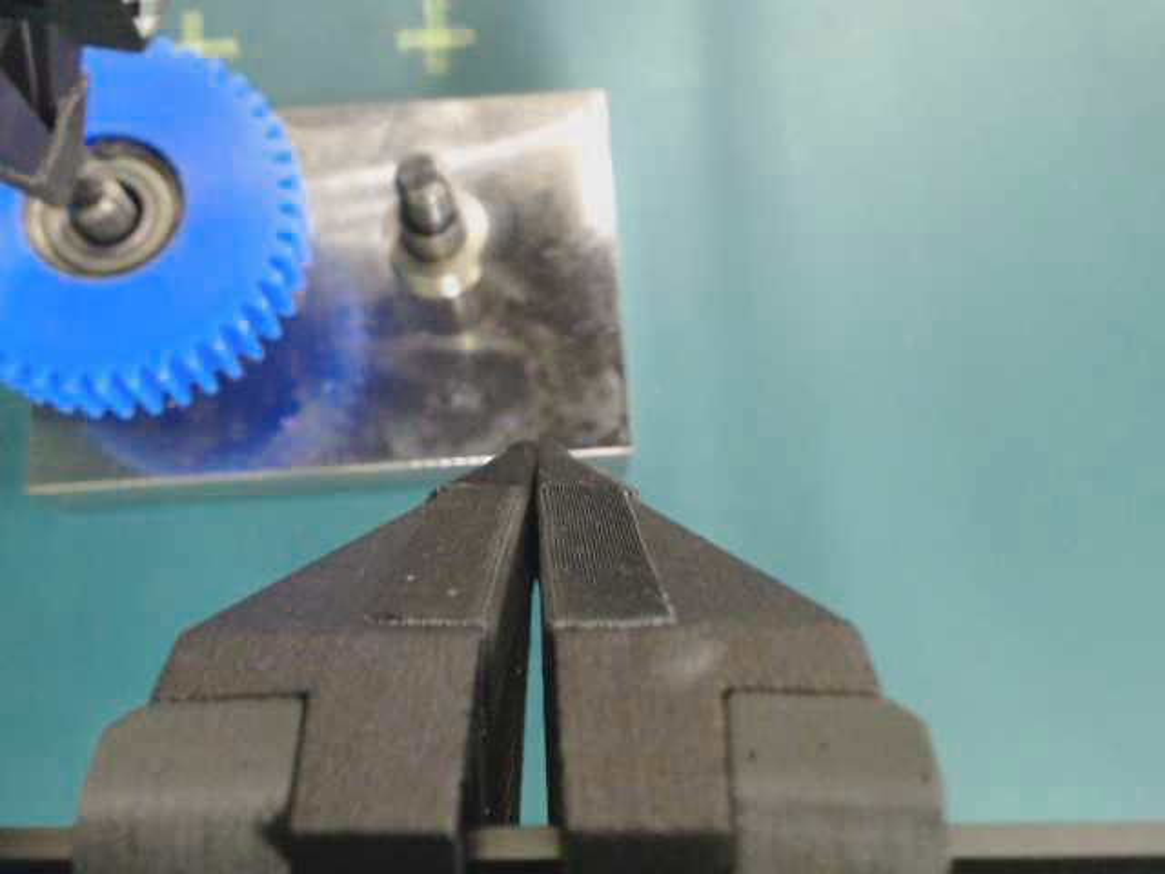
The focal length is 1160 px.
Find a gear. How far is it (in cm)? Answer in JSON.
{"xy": [115, 335], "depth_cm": 24.3}
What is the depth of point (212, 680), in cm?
8.0
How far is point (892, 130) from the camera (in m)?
0.338
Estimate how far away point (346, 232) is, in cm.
30.3
